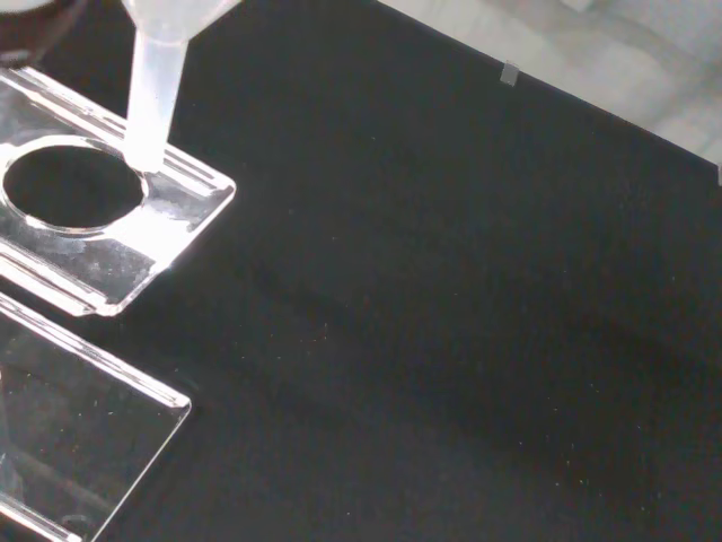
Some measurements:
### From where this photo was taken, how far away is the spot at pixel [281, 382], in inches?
16.8in

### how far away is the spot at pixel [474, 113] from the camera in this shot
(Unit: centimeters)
69.5cm

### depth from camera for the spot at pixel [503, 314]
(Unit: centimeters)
52.5cm

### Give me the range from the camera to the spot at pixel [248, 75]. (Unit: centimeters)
61.9cm

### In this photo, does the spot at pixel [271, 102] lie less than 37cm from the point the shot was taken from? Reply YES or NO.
NO

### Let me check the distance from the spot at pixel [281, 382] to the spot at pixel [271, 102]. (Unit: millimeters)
282mm

